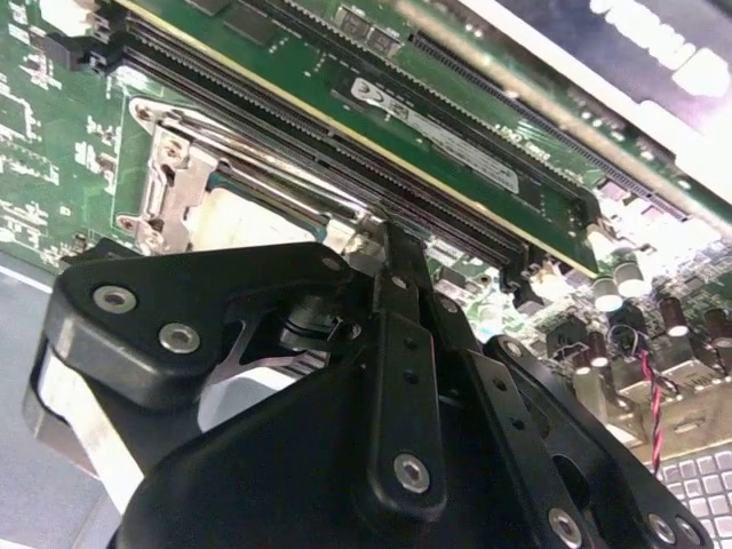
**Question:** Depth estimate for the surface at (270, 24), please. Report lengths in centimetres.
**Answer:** 10.4

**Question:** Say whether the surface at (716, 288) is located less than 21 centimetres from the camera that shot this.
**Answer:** Yes

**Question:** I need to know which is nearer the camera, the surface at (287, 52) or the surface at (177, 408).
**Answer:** surface at (177, 408)

